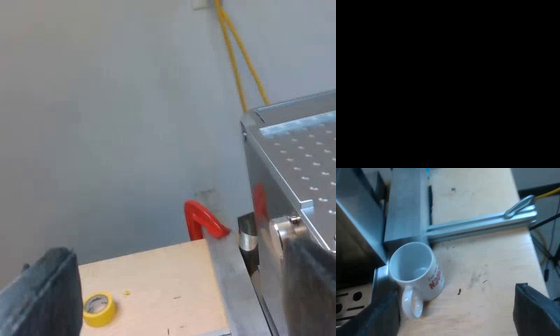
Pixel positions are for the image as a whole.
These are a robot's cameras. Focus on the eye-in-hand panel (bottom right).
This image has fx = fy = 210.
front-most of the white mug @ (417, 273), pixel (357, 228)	pixel (357, 228)
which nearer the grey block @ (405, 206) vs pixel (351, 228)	pixel (351, 228)
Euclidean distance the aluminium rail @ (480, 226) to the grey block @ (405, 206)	17.0 cm
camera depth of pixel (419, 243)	38.6 cm
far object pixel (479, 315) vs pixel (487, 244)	pixel (487, 244)
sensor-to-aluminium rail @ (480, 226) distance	47.2 cm
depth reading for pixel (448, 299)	42.3 cm
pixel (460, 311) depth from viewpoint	40.6 cm
